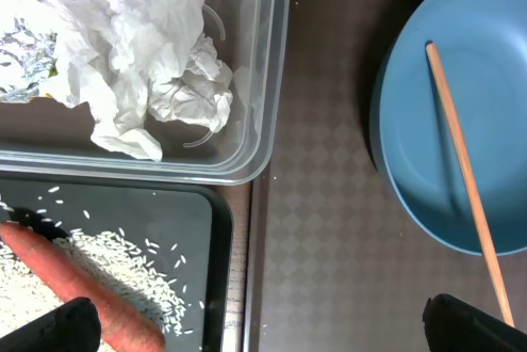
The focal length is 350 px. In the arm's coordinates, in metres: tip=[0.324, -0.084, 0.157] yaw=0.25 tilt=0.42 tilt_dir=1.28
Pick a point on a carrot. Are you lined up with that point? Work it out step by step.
Carrot: at (130, 331)
Where the gripper would land: (207, 217)
Error right in the image ≈ -0.053 m
Error up in the image ≈ -0.070 m
Image right, in the arm's axes = (cos(yaw), sin(yaw)) = (cos(0.25), sin(0.25)) = (0.969, 0.247)
Image up, in the arm's axes = (-sin(yaw), cos(yaw)) = (-0.247, 0.969)
Move = error right × image right + error up × image up = -0.053 × (0.969, 0.247) + (-0.070) × (-0.247, 0.969) = (-0.034, -0.081) m
Target = tip + move = (0.324, -0.084) + (-0.034, -0.081) = (0.290, -0.165) m
Distance to move = √((-0.034)² + (-0.081)²) = 0.088 m
Lined up (within 0.02 m)? 0.088 ≥ 0.02, so no
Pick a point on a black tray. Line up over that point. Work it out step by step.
Black tray: at (173, 213)
Where the gripper would land: (207, 217)
Error right in the image ≈ -0.025 m
Error up in the image ≈ 0.003 m
Image right, in the arm's axes = (cos(yaw), sin(yaw)) = (cos(0.25), sin(0.25)) = (0.969, 0.247)
Image up, in the arm's axes = (-sin(yaw), cos(yaw)) = (-0.247, 0.969)
Move = error right × image right + error up × image up = -0.025 × (0.969, 0.247) + 0.003 × (-0.247, 0.969) = (-0.025, -0.003) m
Target = tip + move = (0.324, -0.084) + (-0.025, -0.003) = (0.299, -0.087) m
Distance to move = √((-0.025)² + (-0.003)²) = 0.025 m
Lined up already (within 0.02 m)? 0.025 ≥ 0.02, so no
